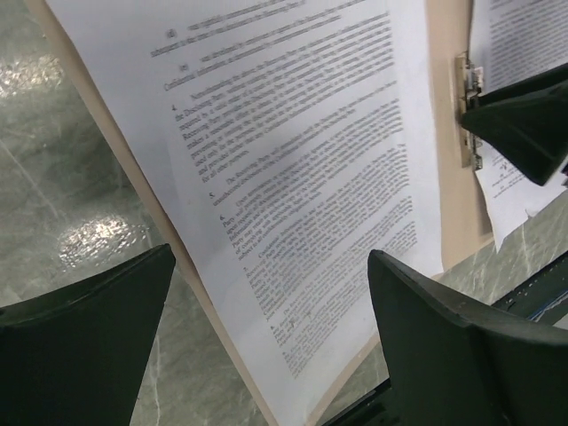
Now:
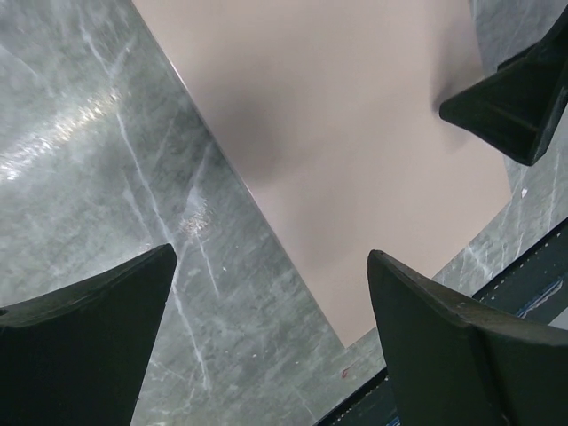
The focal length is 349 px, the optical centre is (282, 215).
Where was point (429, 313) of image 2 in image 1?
on the gripper
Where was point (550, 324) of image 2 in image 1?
[555, 324]
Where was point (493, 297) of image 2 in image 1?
[526, 293]
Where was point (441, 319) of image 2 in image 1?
on the gripper
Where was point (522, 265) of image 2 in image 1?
[552, 269]
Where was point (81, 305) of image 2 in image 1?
on the gripper
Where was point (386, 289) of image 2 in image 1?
on the gripper
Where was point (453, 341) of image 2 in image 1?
on the gripper
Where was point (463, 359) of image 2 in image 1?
on the gripper
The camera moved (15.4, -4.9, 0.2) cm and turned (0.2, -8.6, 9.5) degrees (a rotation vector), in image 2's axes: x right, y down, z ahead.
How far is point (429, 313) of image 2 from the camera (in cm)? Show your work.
Match in image 1: it moves with the camera, so can't triangulate
Depth by eye ≈ 8.7 cm
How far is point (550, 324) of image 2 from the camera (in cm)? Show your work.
Match in image 1: (555, 324)
Lens distortion: small
Without the rotation = (555, 324) rotated by (-0.2, 8.6, -9.5) degrees = (669, 283)
Parallax in x = 669 - 550 = 119 px
Pixels from centre = 669 - 282 = 387 px
Depth = (focal length × move right - pixels from centre × move ahead) / parallax = (349 × 15.4 - 387 × 0.2) / 119 = (5374.6 - 77.4) / 119 = 5297.2 / 119 = 44.5 cm
